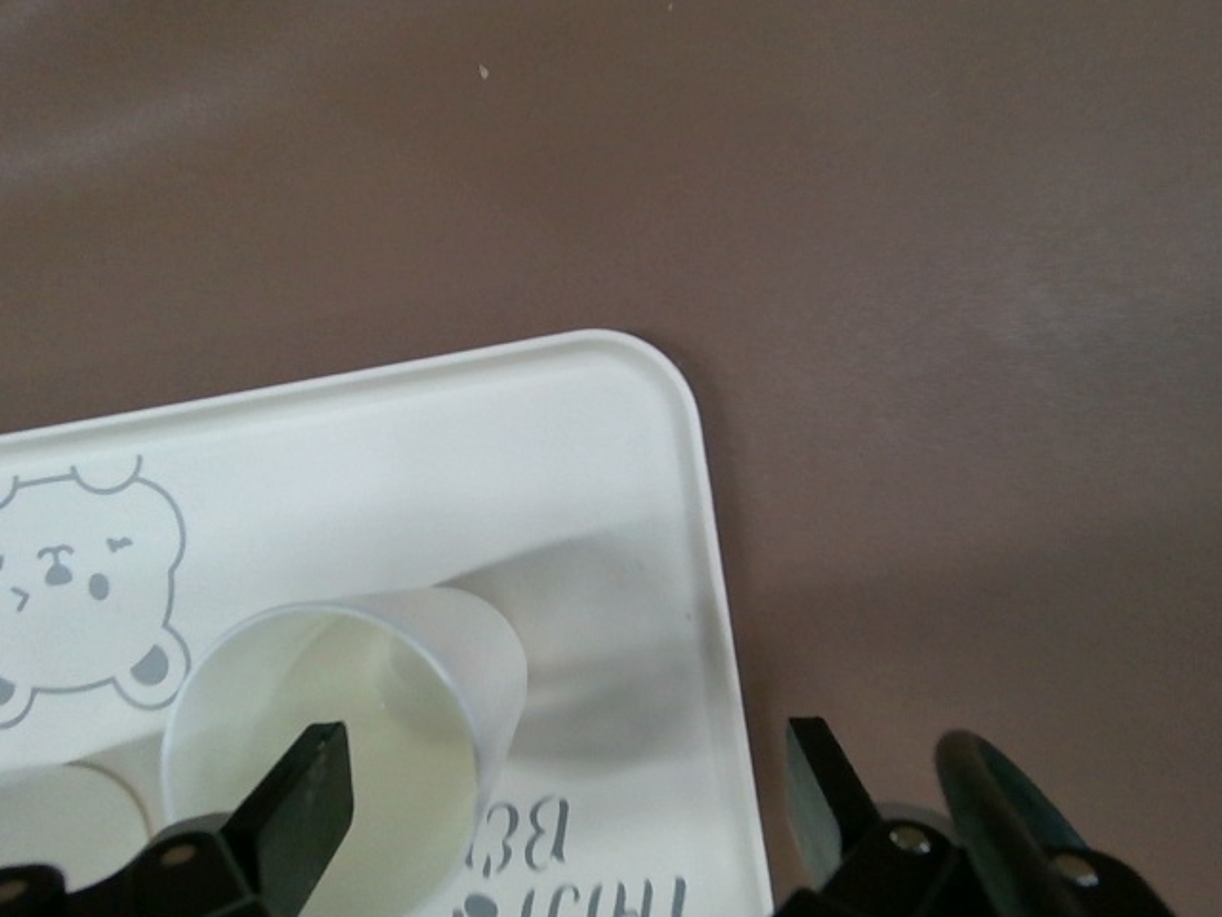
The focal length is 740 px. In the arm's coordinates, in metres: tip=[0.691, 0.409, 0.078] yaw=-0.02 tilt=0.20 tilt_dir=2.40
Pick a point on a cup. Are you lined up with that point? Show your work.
Cup: pixel (319, 654)
Spot straight below the gripper: (617, 647)
Offset right in the image ≈ -0.087 m
Offset up in the image ≈ 0.004 m
Image right, in the arm's axes = (cos(yaw), sin(yaw)) = (cos(-0.02), sin(-0.02)) = (1.000, -0.020)
Image up, in the arm's axes = (-sin(yaw), cos(yaw)) = (0.020, 1.000)
Move = offset right * image right + offset up * image up = -0.087 * (1.000, -0.020) + 0.004 * (0.020, 1.000) = (-0.087, 0.006) m
Goal = tip + move = (0.691, 0.409) + (-0.087, 0.006) = (0.604, 0.415) m
Distance to move = sqrt((-0.087)^2 + 0.006^2) = 0.087 m
Lined up (within 0.02 m)? 0.087 >= 0.02, so no
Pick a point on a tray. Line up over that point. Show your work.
Tray: pixel (527, 476)
Spot straight below the gripper: (617, 647)
Offset right in the image ≈ -0.029 m
Offset up in the image ≈ 0.056 m
Image right, in the arm's axes = (cos(yaw), sin(yaw)) = (cos(-0.02), sin(-0.02)) = (1.000, -0.020)
Image up, in the arm's axes = (-sin(yaw), cos(yaw)) = (0.020, 1.000)
Move = offset right * image right + offset up * image up = -0.029 * (1.000, -0.020) + 0.056 * (0.020, 1.000) = (-0.028, 0.057) m
Goal = tip + move = (0.691, 0.409) + (-0.028, 0.057) = (0.663, 0.466) m
Distance to move = sqrt((-0.028)^2 + 0.057^2) = 0.064 m
Lined up before moving (within 0.02 m)? 0.064 >= 0.02, so no
